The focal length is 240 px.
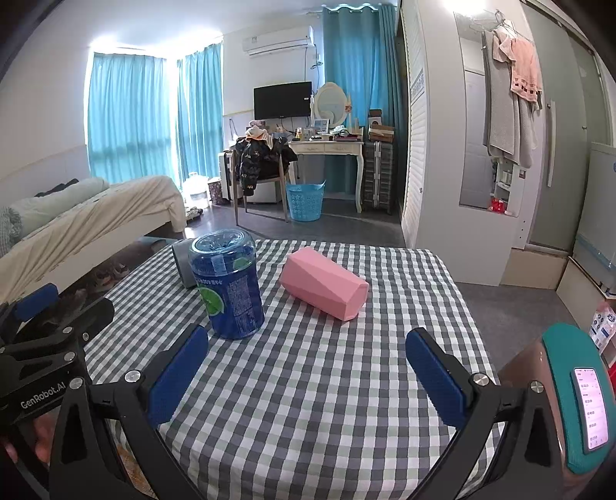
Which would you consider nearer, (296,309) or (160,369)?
(160,369)

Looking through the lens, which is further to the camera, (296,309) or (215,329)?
(296,309)

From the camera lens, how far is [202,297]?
0.750 feet

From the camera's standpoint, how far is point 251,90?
240.6cm

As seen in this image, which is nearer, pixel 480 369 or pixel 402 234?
pixel 480 369

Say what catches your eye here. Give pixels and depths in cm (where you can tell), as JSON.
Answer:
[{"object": "blue bottle-cup", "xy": [229, 285], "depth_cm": 21.6}, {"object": "worktop", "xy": [308, 404], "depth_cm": 18.1}, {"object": "phone", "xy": [590, 408]}]

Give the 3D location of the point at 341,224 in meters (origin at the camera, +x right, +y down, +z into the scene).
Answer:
(0.292, -0.292, 2.034)

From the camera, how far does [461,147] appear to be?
2.826 ft

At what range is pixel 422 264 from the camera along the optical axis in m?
0.383

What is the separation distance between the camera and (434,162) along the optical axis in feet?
3.094

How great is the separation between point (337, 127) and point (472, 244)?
1817mm

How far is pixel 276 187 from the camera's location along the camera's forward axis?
2.551 metres

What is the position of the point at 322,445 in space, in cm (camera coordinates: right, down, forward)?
(1.1, 14.7, 14.4)

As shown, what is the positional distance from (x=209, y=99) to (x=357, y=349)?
3737 mm

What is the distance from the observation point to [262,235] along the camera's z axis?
1.867 m

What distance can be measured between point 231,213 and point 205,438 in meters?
2.475

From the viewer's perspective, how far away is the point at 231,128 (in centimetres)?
274.4

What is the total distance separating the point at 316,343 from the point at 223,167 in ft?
9.212
